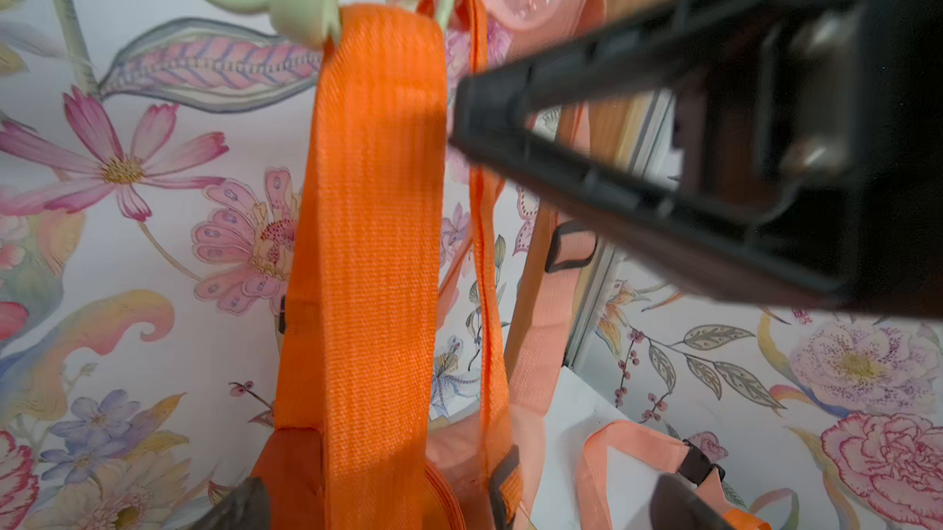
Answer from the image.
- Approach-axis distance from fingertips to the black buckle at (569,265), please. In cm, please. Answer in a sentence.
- The black buckle at (569,265) lies ahead of the gripper tips, along the gripper axis, by 15.3 centimeters.
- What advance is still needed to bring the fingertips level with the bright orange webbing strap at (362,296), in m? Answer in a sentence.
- Along the tool axis, the bright orange webbing strap at (362,296) sits beyond the tool tip by 0.038 meters.
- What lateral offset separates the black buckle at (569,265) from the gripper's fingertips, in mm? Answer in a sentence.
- The left-right offset of the black buckle at (569,265) with respect to the end effector is 65 millimeters right.
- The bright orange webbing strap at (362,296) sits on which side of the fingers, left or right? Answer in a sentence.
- To grasp the bright orange webbing strap at (362,296), the jaws have to slide left.
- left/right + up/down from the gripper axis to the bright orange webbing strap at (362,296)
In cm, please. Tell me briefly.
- It's 3.0 centimeters left and 3.2 centimeters up.
